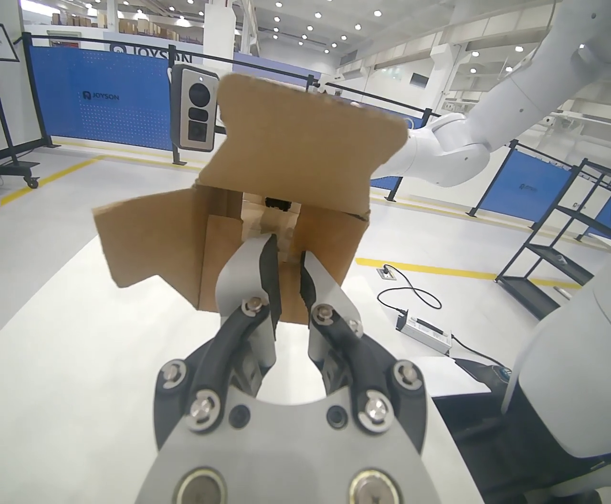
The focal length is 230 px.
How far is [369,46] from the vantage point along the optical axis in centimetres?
484.0

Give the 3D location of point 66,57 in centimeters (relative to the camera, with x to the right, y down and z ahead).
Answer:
(-233.4, -205.1, 205.1)

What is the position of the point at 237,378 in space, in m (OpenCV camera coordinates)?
(-0.018, 0.040, 0.074)

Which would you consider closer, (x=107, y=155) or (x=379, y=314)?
(x=379, y=314)

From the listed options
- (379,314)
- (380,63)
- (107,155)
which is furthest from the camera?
(380,63)

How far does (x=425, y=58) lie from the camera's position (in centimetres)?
437.7

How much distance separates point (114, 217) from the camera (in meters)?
0.085

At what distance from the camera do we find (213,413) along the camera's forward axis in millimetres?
55

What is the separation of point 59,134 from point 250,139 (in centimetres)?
389.2

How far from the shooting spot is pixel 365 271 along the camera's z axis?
170.8cm

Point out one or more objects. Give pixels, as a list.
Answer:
- black rack (553, 257)
- cable (413, 289)

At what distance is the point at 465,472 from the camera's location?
9.85 inches

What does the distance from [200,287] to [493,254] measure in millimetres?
3203

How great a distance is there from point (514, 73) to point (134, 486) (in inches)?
27.40

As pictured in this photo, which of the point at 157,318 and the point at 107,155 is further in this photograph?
the point at 107,155

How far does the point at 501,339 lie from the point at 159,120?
3714 millimetres

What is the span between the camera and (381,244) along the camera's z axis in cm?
213.0

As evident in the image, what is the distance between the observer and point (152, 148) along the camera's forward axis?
2.714 m
